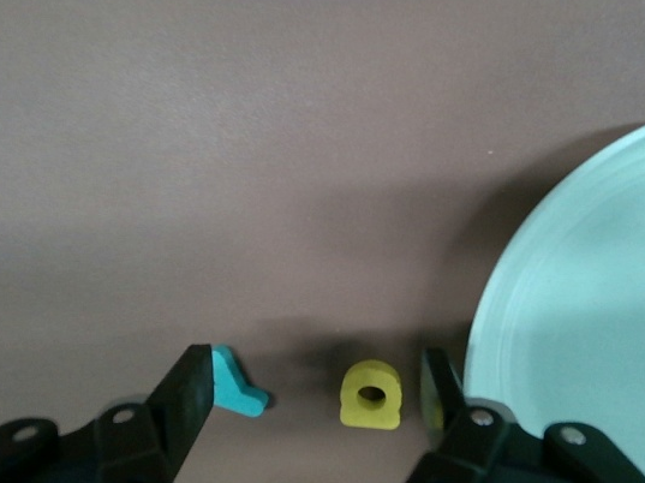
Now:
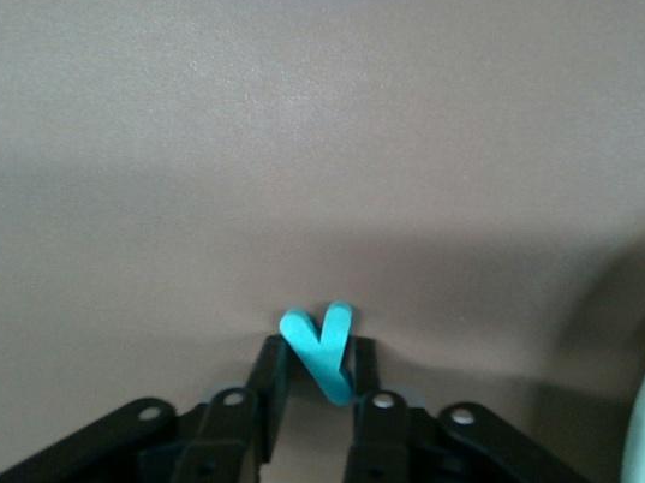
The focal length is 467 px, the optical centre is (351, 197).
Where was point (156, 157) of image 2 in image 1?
[69, 261]
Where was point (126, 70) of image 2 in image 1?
[27, 198]
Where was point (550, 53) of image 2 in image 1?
[350, 103]
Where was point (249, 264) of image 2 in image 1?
[163, 327]
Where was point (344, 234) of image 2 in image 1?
[228, 286]
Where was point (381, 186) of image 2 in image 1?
[246, 242]
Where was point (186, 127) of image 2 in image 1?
[86, 232]
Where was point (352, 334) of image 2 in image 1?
[256, 363]
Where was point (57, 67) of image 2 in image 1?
out of view
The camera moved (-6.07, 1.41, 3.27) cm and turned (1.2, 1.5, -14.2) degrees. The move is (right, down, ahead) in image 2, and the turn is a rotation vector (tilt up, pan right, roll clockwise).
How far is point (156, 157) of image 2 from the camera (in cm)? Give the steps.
Match in image 1: (69, 261)
Lens distortion: small
Without the rotation = (69, 261) rotated by (-1.2, -1.5, 14.2) degrees = (43, 198)
Shift in x = 43 - 156 = -113 px
Pixels from centre = 43 - 351 = -308 px
Depth = (focal length * move right - pixels from centre * move ahead) / shift = (467 * (-6.07) - (-308) * 3.27) / (-113) = (-2834.69 - (-1007.16)) / (-113) = -1827.53 / (-113) = 16.2 cm
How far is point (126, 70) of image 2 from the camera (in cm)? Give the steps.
Match in image 1: (27, 198)
Lens distortion: small
Without the rotation = (27, 198) rotated by (-1.2, -1.5, 14.2) degrees = (18, 125)
Shift in x = 18 - 126 = -108 px
Pixels from centre = 18 - 351 = -333 px
Depth = (focal length * move right - pixels from centre * move ahead) / shift = (467 * (-6.07) - (-333) * 3.27) / (-108) = (-2834.69 - (-1088.91)) / (-108) = -1745.78 / (-108) = 16.2 cm
